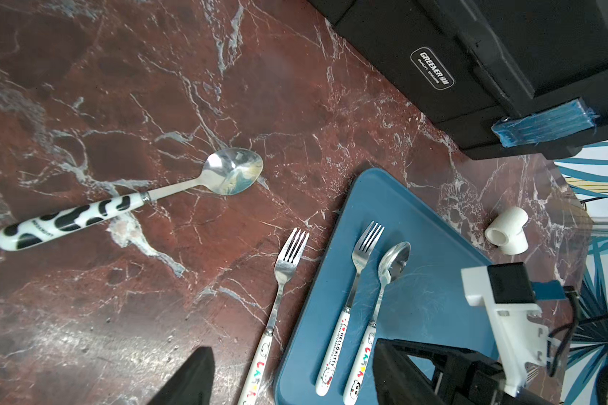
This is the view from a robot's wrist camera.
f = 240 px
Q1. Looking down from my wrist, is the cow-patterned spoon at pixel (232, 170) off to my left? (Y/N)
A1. Y.

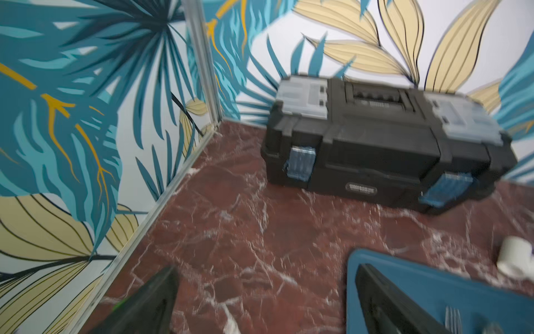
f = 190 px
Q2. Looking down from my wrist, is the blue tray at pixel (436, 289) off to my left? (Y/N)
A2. N.

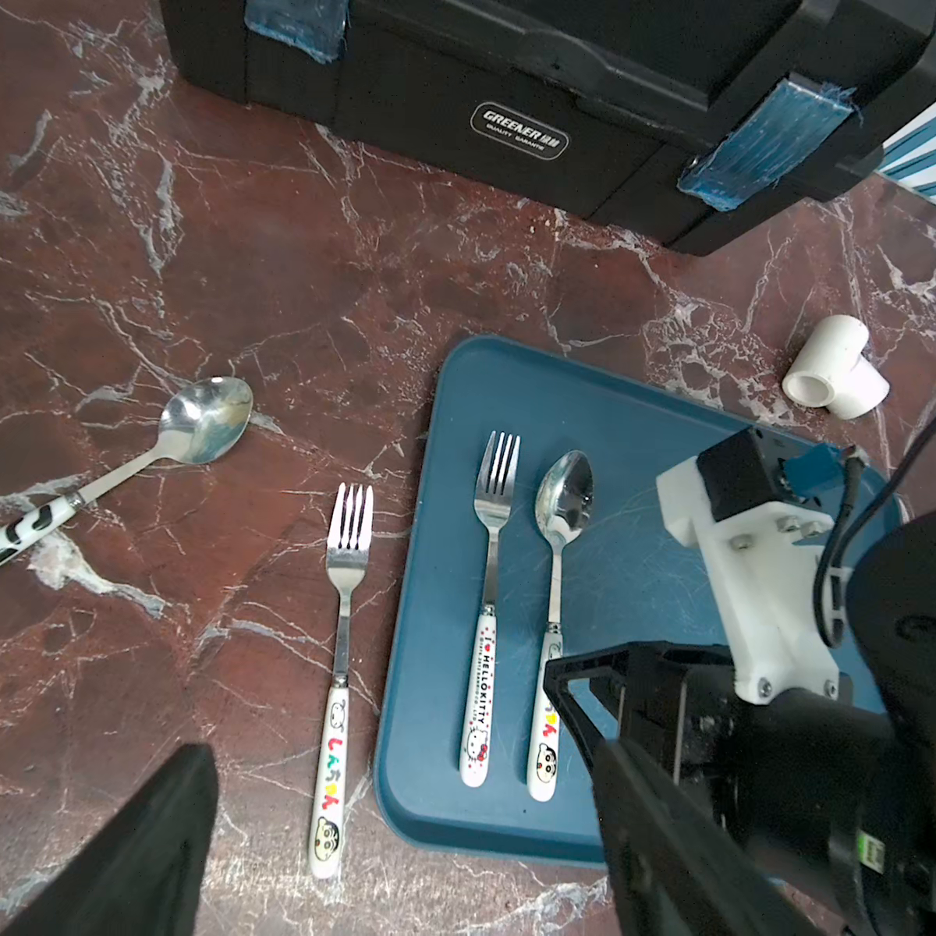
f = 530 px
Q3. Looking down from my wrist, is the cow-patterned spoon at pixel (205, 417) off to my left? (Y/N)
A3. Y.

